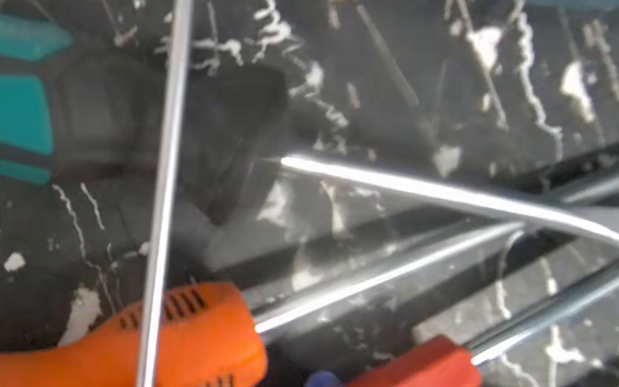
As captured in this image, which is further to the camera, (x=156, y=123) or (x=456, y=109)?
(x=456, y=109)

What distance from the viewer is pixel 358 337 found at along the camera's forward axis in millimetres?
121

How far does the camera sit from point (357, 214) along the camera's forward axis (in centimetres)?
11.8

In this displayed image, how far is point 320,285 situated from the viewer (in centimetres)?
11.5

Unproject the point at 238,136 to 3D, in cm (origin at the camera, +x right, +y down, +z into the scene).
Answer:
(-1.1, -0.9, 8.7)

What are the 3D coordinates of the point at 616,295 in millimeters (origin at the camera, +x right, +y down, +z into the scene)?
(59, 21, 139)

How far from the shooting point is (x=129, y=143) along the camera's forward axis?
0.08m

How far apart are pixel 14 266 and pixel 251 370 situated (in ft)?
0.17

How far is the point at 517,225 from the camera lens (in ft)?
0.42

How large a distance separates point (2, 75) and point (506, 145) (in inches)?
3.90

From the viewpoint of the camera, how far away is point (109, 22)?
0.10 meters

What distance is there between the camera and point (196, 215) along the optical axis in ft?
0.35

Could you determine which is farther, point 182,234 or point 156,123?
point 182,234

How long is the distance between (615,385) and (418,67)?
78 millimetres

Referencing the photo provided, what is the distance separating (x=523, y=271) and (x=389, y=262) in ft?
0.10

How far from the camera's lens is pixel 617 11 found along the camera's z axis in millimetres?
133

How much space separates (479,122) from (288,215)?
41 millimetres

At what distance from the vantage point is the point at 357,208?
0.12m

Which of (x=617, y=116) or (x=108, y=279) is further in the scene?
(x=617, y=116)

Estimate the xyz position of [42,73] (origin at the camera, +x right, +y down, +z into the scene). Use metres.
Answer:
(-0.039, -0.017, 0.073)

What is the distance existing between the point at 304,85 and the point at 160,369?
0.193ft

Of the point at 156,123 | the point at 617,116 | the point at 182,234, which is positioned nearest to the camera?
the point at 156,123

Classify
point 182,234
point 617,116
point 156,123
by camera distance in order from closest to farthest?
1. point 156,123
2. point 182,234
3. point 617,116
